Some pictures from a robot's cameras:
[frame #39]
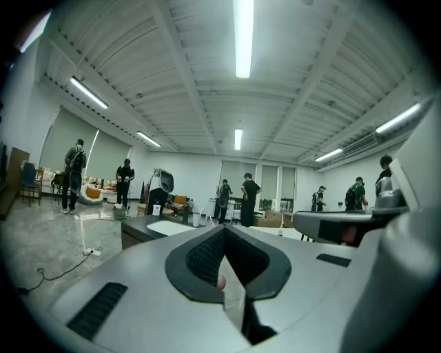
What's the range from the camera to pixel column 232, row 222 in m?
3.31
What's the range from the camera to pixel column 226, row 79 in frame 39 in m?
1.36
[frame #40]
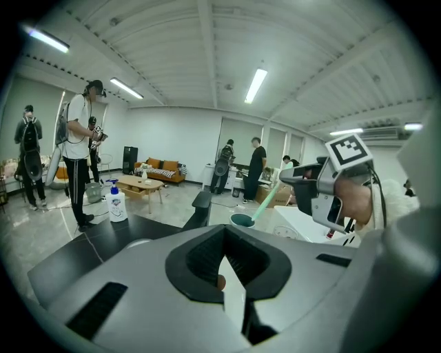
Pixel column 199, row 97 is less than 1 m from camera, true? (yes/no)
no
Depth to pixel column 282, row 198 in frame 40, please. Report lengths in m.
2.51
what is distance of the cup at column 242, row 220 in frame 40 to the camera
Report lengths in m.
0.33
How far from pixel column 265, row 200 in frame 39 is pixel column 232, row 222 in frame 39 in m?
1.85
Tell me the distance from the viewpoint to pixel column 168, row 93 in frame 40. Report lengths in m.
2.55
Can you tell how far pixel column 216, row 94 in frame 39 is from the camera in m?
1.71
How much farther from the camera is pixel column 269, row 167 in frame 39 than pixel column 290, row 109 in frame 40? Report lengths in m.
1.88
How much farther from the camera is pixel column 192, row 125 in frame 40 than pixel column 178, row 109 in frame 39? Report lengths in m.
1.17
